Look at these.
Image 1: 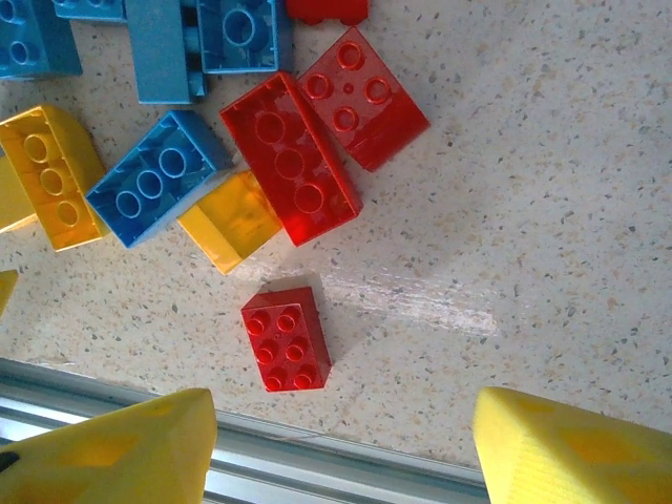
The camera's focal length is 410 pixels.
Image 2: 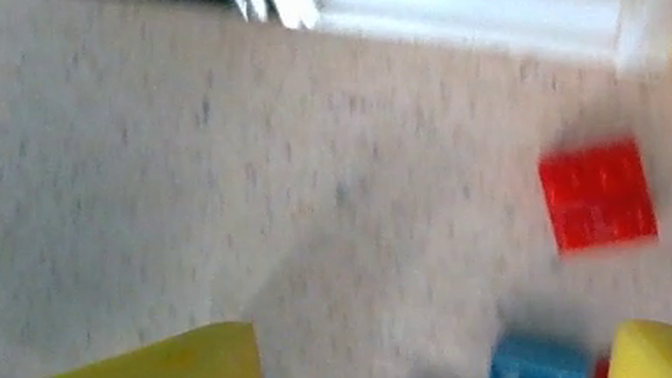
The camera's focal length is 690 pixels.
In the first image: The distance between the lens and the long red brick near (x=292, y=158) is 16.7 centimetres.
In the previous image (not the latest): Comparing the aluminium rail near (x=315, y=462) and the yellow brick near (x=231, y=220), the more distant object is the aluminium rail.
